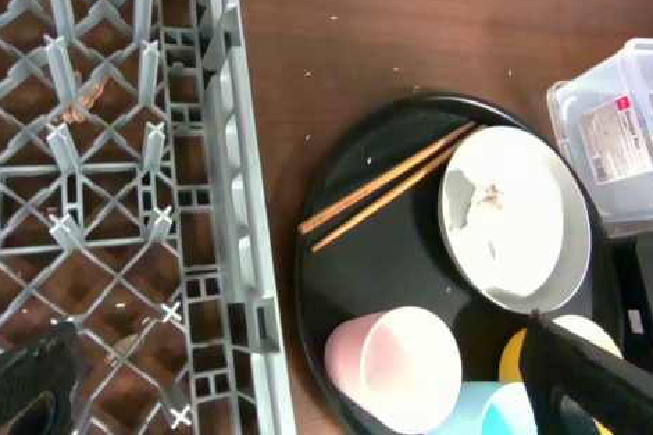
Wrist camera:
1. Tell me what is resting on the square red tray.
The tray is actually round and black, and it holds chopsticks, a white bowl and some cups.
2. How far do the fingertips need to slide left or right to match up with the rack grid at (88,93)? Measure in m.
left: 0.162
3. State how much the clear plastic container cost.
Can't tell from the photo.
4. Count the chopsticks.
Two.
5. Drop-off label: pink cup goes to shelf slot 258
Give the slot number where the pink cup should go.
Slot 258.
